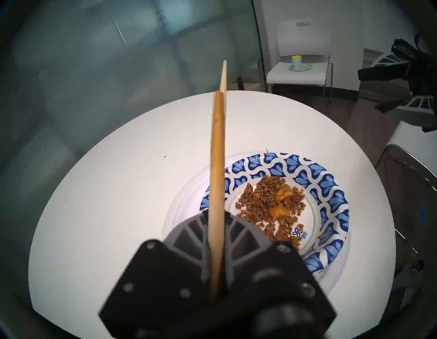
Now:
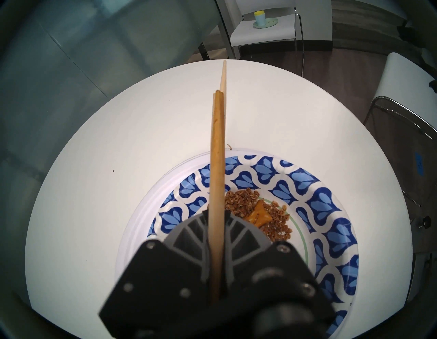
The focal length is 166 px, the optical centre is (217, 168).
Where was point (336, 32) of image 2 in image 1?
[365, 84]
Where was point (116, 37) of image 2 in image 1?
[173, 54]
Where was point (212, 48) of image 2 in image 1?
[248, 81]
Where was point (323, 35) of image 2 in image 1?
[351, 85]
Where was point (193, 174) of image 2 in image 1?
[242, 159]
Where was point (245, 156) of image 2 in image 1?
[280, 153]
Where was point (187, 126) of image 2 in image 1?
[231, 134]
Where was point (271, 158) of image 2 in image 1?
[298, 156]
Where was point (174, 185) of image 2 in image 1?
hidden
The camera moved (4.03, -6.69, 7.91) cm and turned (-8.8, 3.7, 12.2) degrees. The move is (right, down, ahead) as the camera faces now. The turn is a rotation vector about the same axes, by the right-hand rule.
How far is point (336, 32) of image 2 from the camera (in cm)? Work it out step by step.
In image 1: (365, 84)
Lens distortion: too large to triangulate
Estimated depth ≈ 135.3 cm
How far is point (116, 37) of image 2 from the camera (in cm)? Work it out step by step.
In image 1: (173, 54)
Lens distortion: too large to triangulate
Estimated depth ≈ 65.2 cm
